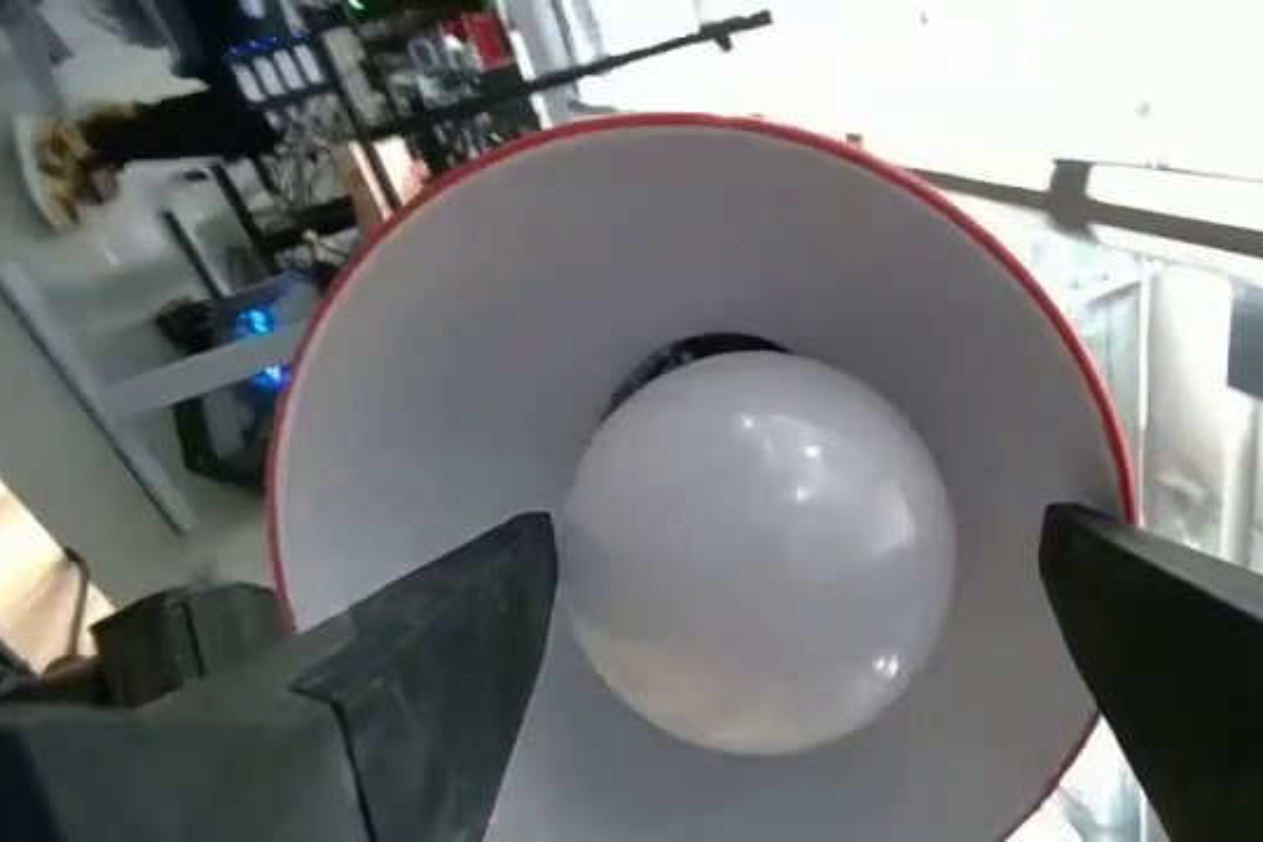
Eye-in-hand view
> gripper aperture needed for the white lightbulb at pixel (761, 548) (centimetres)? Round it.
6 cm
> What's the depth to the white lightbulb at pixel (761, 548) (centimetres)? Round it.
10 cm
